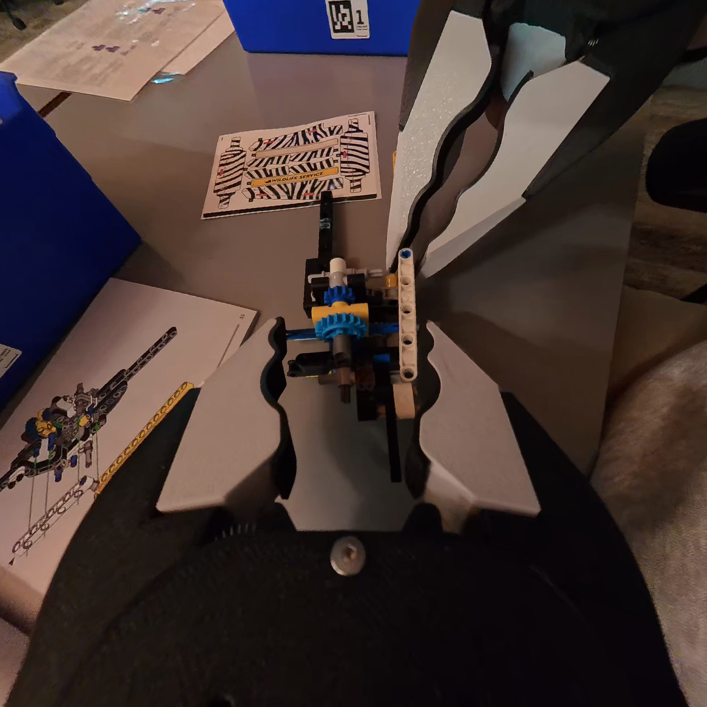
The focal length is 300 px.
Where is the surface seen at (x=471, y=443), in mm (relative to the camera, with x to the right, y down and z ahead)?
(30, 23, 75)

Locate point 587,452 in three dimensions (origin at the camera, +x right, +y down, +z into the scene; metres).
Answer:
(0.113, 0.048, 0.143)

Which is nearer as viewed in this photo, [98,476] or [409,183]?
[409,183]

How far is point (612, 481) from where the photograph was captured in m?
0.127

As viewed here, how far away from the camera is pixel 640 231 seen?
3.302 feet

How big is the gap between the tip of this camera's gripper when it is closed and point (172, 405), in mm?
119

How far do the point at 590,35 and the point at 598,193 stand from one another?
13.0 centimetres

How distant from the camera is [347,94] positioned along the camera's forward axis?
283 mm

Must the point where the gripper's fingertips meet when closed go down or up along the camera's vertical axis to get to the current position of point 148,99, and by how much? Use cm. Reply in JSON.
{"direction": "up", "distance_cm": 26.4}

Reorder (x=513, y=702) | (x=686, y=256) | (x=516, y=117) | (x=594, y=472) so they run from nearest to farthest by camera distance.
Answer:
(x=513, y=702), (x=516, y=117), (x=594, y=472), (x=686, y=256)

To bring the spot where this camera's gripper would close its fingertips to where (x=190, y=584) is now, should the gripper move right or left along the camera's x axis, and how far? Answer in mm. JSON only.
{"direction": "left", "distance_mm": 26}

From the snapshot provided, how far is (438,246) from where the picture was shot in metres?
0.146

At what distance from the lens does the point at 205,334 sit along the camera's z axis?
0.634 ft

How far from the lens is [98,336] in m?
0.203

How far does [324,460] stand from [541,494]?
0.365ft

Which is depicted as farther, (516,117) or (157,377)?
(157,377)

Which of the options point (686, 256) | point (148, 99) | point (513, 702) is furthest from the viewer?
point (686, 256)

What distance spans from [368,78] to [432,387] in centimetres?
33.7

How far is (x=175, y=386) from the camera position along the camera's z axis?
182 millimetres

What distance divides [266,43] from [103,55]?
0.774 feet

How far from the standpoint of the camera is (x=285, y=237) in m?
0.221

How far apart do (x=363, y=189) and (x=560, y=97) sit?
144mm

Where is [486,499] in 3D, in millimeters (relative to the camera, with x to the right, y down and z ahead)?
(28, 31, 63)

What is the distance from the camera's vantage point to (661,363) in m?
0.167

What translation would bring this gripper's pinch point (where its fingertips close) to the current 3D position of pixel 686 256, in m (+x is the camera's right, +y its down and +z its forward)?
(1.060, -0.293, 0.790)

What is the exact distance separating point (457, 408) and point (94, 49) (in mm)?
633

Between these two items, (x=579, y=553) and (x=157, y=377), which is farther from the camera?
(x=157, y=377)
